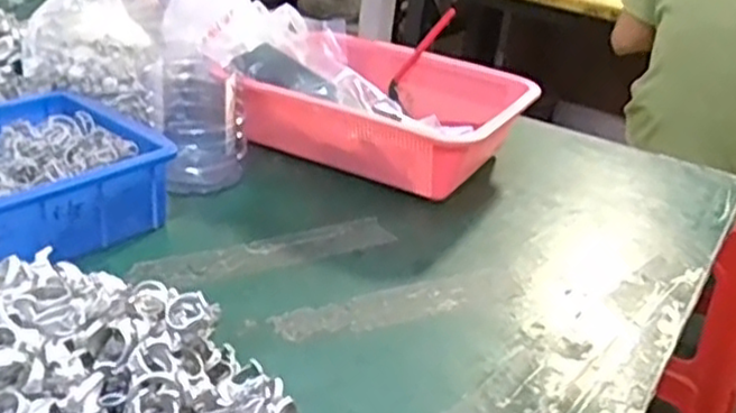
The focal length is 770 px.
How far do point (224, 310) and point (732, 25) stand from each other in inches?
35.96

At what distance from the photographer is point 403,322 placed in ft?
1.804

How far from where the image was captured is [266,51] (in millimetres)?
811

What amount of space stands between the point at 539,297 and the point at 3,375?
377 millimetres

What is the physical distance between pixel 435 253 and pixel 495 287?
67 mm

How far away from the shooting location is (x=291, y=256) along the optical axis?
616 millimetres

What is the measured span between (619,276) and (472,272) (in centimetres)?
12.0

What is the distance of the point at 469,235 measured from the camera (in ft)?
2.217

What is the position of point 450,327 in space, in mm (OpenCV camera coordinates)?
(59, 87, 550)

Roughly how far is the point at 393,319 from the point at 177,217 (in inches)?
8.86

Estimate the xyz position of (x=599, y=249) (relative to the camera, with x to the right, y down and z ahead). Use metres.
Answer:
(0.201, 0.038, 0.665)

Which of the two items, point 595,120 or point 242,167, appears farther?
point 595,120

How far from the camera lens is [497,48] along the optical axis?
86.05 inches

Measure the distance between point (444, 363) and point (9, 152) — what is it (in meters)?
0.378

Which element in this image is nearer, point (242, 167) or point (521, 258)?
point (521, 258)

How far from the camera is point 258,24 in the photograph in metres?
0.857

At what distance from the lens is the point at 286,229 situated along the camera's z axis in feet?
2.183

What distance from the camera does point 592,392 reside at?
49.6cm

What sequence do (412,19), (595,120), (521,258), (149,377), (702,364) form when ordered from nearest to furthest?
(149,377) < (521,258) < (702,364) < (412,19) < (595,120)

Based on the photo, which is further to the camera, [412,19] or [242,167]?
[412,19]

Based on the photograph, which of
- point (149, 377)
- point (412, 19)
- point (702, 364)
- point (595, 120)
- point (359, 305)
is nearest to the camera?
point (149, 377)

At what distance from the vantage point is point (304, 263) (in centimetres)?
60.9

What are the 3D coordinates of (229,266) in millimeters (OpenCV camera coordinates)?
(-108, 47, 598)
